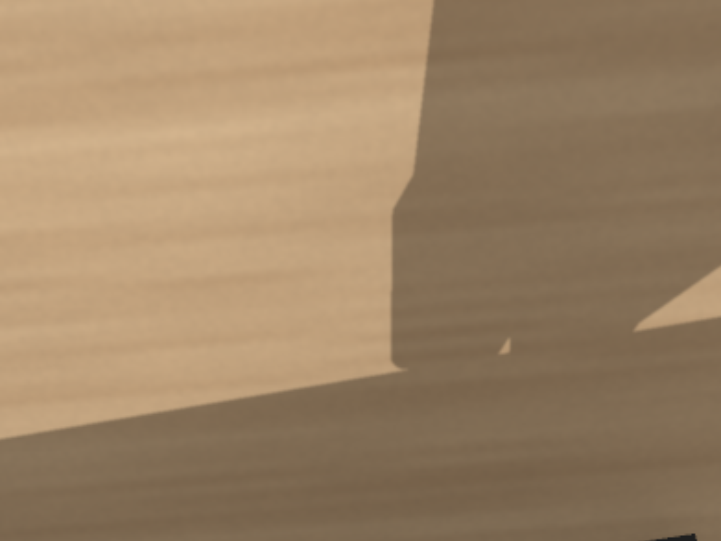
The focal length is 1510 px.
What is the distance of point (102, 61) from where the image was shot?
0.10m

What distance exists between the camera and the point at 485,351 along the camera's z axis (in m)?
0.11

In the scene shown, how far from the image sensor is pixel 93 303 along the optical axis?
108mm

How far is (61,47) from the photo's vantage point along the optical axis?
0.10m

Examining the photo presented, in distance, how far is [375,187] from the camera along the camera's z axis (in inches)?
4.05

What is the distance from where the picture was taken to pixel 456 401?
0.11 m

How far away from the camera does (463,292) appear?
4.22 inches
